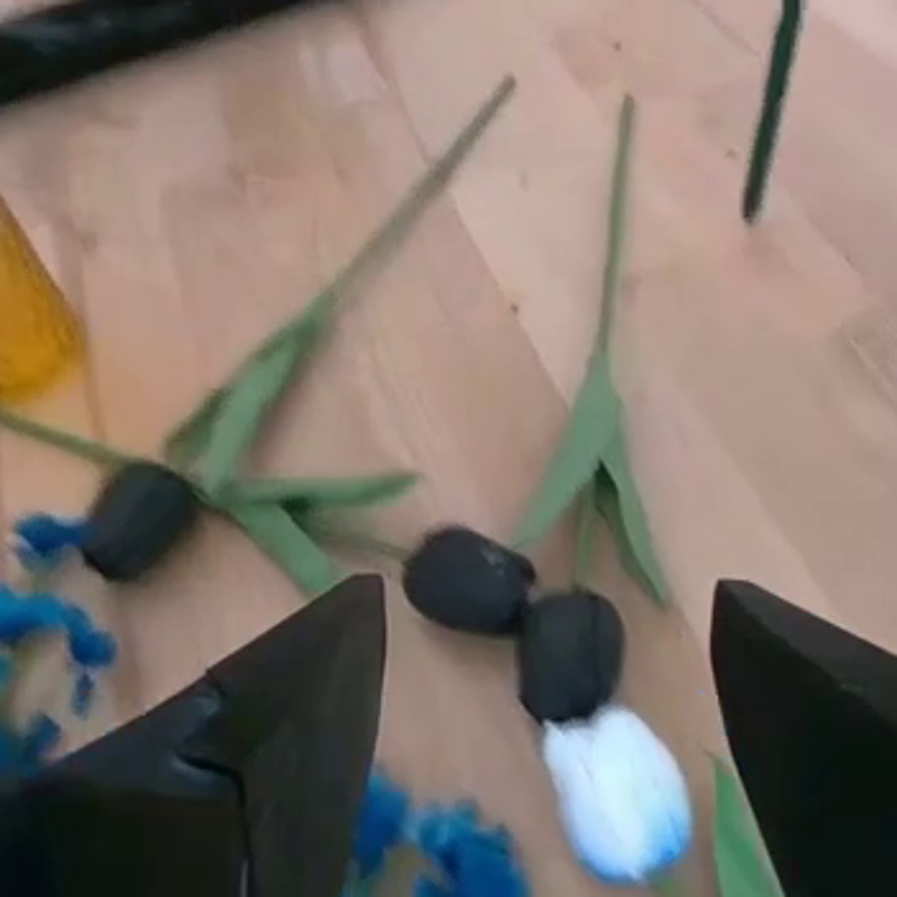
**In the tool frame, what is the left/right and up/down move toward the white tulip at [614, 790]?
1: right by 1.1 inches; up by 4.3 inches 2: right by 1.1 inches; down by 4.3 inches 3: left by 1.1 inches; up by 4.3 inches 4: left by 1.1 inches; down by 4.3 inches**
2

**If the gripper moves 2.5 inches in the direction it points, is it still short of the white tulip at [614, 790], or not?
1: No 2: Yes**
2

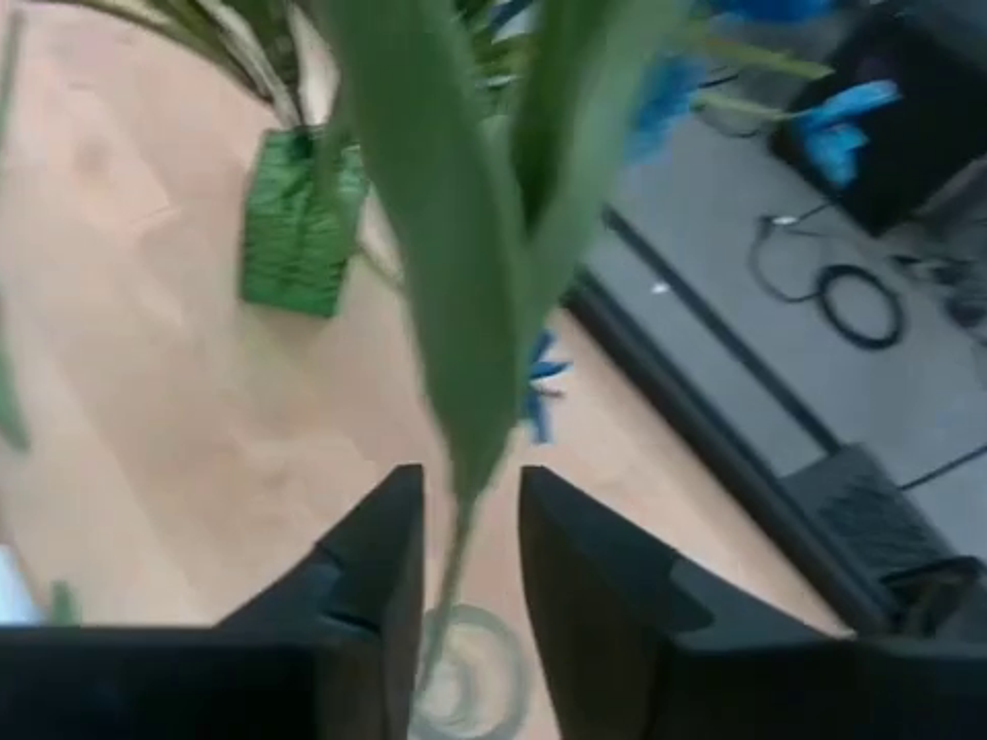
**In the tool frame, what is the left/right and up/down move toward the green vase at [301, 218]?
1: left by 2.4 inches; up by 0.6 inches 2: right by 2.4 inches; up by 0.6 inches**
1

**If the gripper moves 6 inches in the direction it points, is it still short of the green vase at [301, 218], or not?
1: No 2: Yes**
2

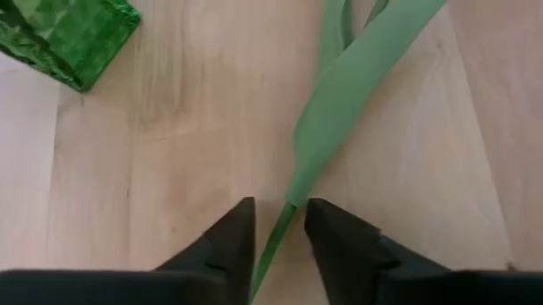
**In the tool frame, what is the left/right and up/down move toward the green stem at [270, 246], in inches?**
Left by 0.2 inches; down by 0.3 inches

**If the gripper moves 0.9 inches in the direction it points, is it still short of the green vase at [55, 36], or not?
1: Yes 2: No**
1

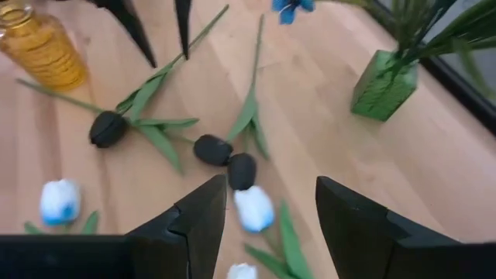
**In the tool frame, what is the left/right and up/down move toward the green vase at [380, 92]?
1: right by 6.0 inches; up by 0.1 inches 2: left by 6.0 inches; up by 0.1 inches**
1

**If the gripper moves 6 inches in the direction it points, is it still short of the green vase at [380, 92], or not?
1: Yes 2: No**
1

